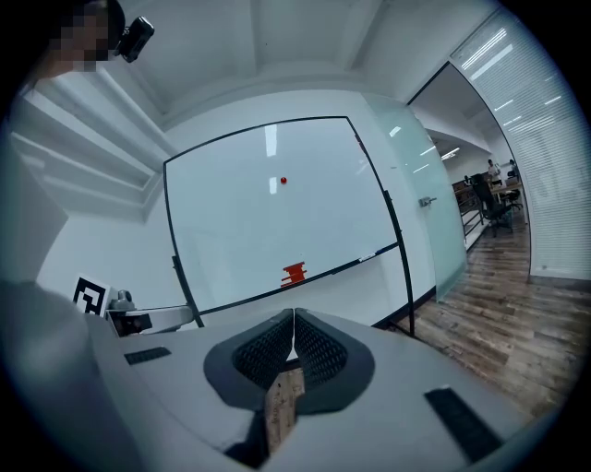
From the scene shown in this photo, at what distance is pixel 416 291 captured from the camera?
1063 millimetres

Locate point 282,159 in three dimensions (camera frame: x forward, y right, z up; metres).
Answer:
(0.663, -0.074, 0.411)

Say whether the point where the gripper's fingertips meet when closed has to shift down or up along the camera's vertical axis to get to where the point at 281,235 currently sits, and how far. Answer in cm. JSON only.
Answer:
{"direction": "up", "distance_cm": 7.0}

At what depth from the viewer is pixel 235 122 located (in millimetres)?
953

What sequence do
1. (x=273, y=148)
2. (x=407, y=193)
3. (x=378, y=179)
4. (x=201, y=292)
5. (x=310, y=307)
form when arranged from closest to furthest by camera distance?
1. (x=201, y=292)
2. (x=273, y=148)
3. (x=378, y=179)
4. (x=310, y=307)
5. (x=407, y=193)

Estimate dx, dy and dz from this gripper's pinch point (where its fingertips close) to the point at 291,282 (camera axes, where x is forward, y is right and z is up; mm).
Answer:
(535, -16, -152)

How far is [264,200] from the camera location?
64.4 cm

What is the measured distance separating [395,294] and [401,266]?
0.823ft

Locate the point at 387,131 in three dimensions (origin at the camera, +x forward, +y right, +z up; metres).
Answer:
(1.092, 0.957, 1.137)

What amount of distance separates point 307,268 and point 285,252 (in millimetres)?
132

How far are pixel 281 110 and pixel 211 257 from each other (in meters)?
1.353

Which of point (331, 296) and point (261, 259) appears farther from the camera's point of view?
point (331, 296)

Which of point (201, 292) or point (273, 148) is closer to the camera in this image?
point (201, 292)

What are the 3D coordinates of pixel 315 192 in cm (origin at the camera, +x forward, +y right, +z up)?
(67.6, 9.6, 23.6)

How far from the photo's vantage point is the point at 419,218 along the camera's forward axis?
1.093m

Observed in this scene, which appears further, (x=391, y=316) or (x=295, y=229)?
(x=391, y=316)

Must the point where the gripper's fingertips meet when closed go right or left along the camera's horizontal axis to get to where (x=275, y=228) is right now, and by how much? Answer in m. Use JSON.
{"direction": "left", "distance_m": 0.089}

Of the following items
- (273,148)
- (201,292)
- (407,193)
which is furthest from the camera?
(407,193)

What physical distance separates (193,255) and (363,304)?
120.1 cm

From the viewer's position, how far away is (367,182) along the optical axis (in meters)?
0.719

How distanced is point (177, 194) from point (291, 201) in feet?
1.998

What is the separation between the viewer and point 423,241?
109.0 centimetres

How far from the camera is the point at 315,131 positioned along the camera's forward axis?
2.285 ft

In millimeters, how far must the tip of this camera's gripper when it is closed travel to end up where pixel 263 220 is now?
569

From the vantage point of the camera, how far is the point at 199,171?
609 mm

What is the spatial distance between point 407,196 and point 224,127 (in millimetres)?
1779

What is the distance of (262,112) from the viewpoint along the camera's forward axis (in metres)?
0.980
